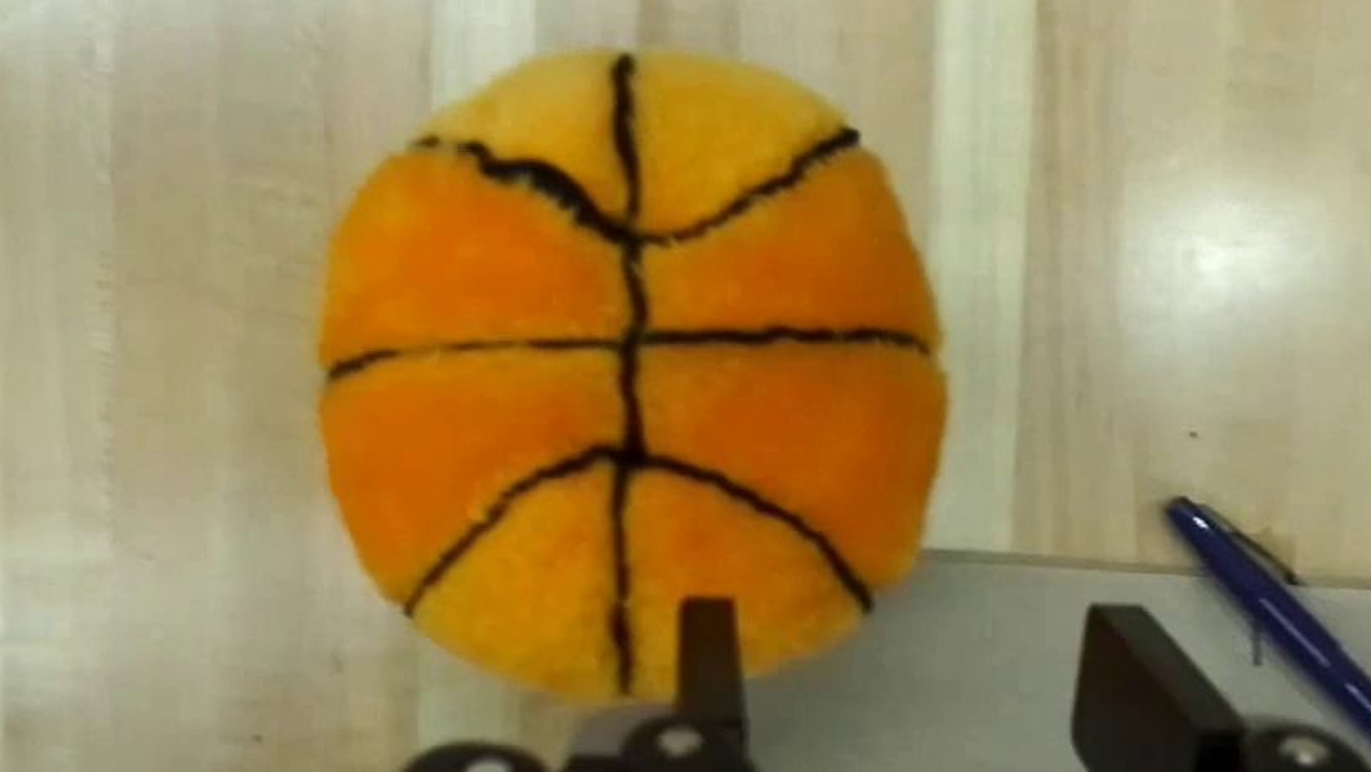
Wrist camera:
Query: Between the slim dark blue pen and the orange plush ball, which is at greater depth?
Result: the slim dark blue pen
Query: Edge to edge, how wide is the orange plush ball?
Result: 4.8 in
